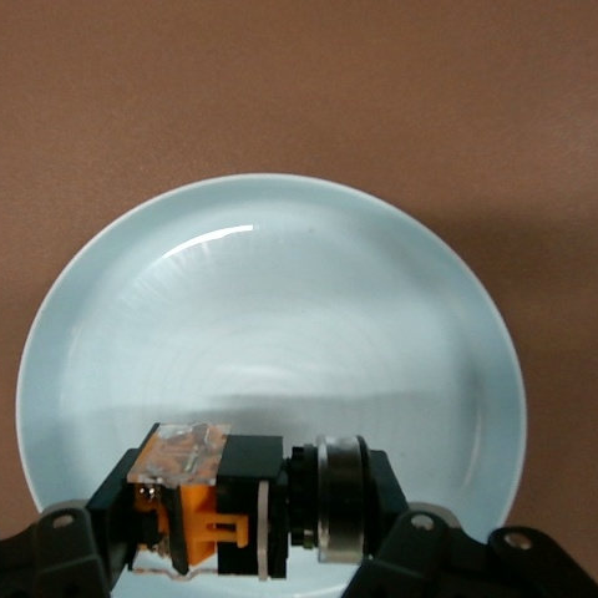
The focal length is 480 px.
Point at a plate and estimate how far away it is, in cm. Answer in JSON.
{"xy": [263, 304], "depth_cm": 18.4}
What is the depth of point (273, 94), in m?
0.176
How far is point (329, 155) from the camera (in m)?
0.178
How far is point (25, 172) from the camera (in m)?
0.185
